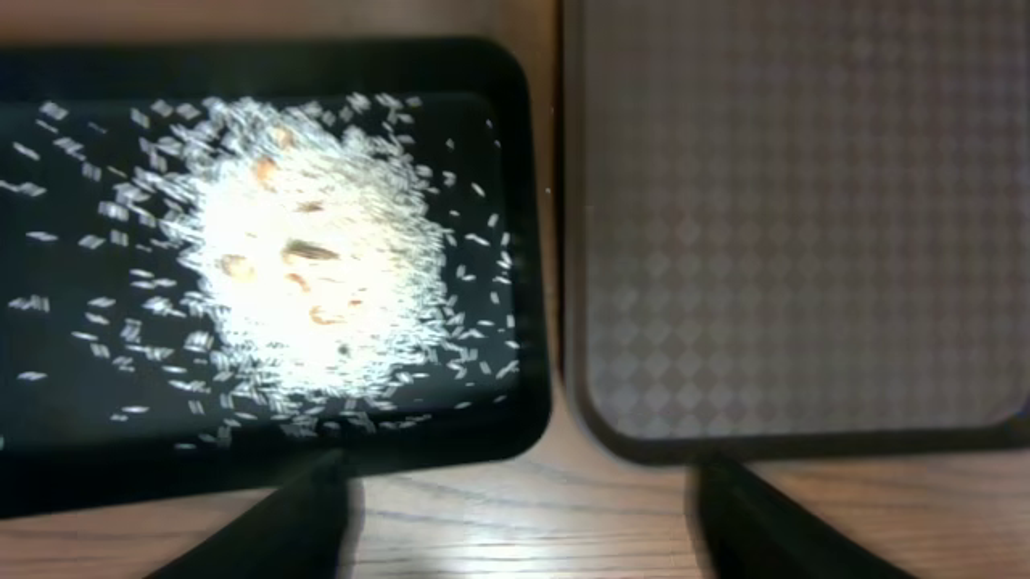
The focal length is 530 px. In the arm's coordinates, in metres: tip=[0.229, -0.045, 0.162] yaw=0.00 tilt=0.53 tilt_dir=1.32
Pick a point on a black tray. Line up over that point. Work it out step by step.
Black tray: at (123, 460)
Going straight down, the gripper lands at: (469, 374)
Offset right in the image ≈ -0.160 m
Offset up in the image ≈ -0.040 m
Image right, in the arm's axes = (cos(yaw), sin(yaw)) = (cos(0.00), sin(0.00)) = (1.000, 0.000)
Image up, in the arm's axes = (-sin(yaw), cos(yaw)) = (0.000, 1.000)
Move = offset right × image right + offset up × image up = -0.160 × (1.000, 0.000) + (-0.040) × (0.000, 1.000) = (-0.160, -0.040) m
Target = tip + move = (0.229, -0.045) + (-0.160, -0.040) = (0.069, -0.085) m
Length of the move = √((-0.160)² + (-0.040)²) = 0.165 m
Lined up before moving (within 0.02 m)? 0.165 ≥ 0.02, so no
